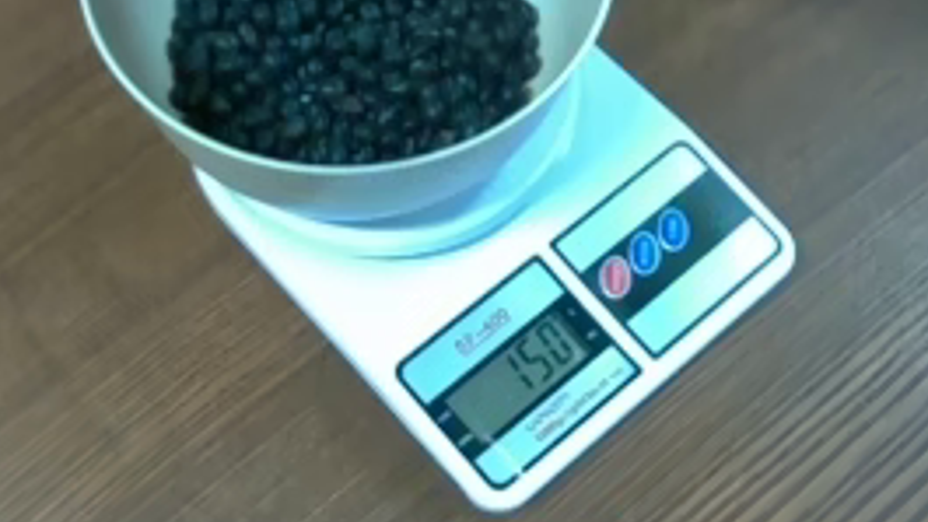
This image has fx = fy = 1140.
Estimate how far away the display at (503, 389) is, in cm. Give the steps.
True size ≈ 4.9 cm
Endpoints: (466, 422), (572, 330)
Size in pixels = √((572 − 466)² + (422 − 330)²) = 140 px
Distance = focal length × true size ÷ size in pixels = 1140 × 4.9 ÷ 140 = 39.9 cm
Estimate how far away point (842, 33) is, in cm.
45.9
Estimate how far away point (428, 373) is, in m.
0.39
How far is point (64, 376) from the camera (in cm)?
41.0
